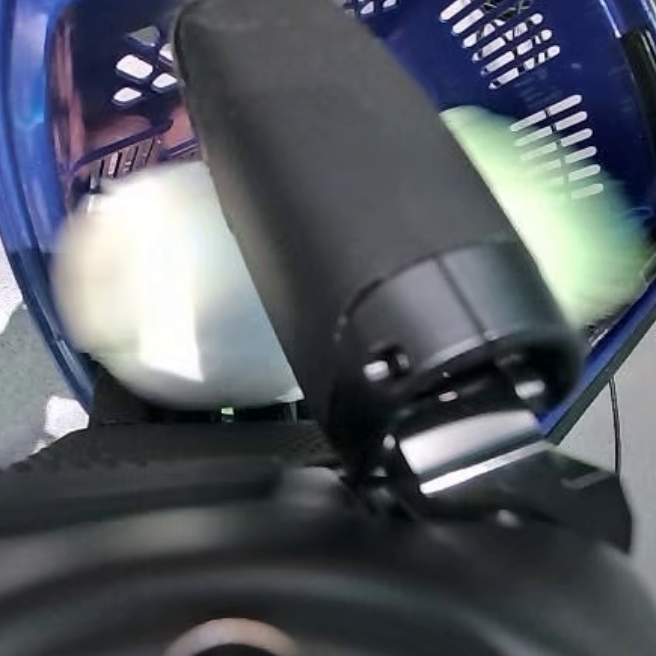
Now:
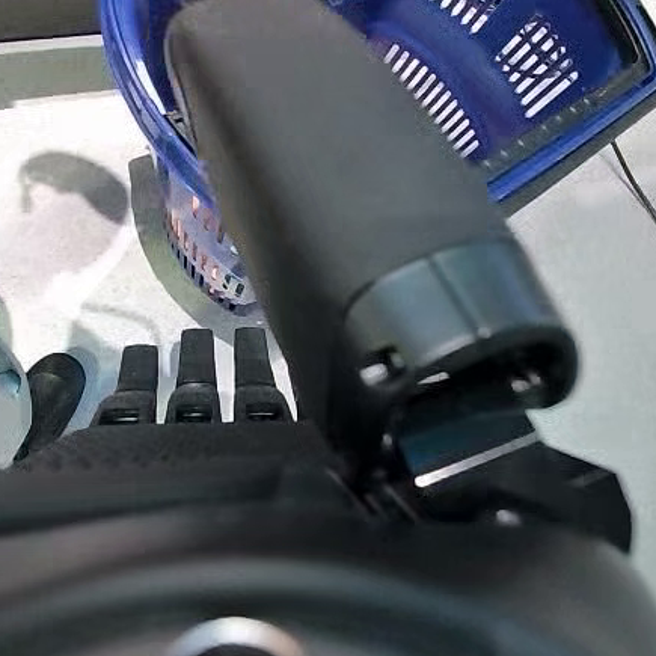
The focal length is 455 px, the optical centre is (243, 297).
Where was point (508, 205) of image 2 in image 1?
hidden
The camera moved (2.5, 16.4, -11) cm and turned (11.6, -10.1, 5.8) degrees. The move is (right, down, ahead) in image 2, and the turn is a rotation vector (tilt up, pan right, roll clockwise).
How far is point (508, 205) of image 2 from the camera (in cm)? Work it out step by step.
Same point in image 1: hidden, so can't triangulate
Depth by eye ~ 32.7 cm
